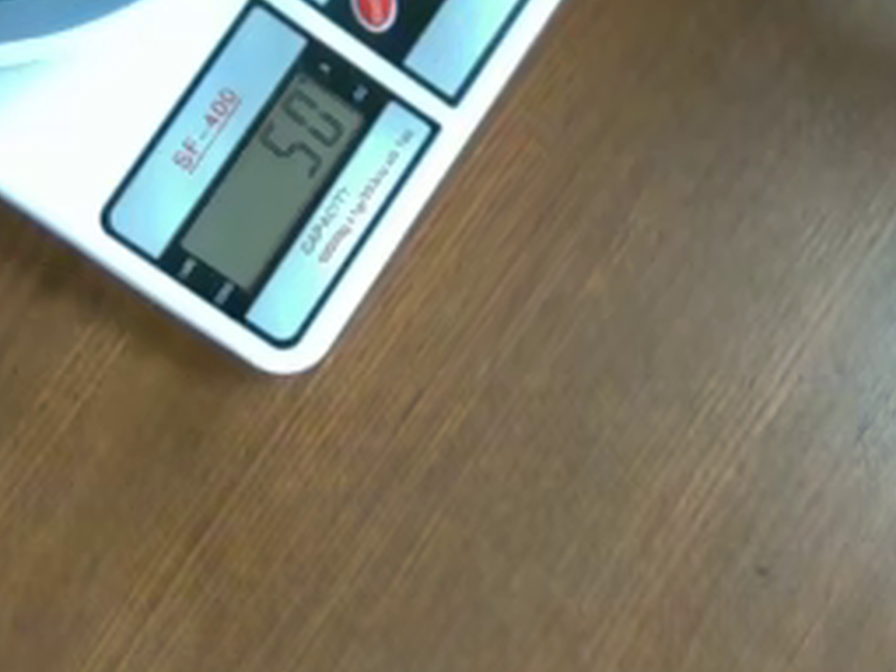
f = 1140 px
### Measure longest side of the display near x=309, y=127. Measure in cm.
5.1 cm

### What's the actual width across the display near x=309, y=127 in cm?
2.0 cm

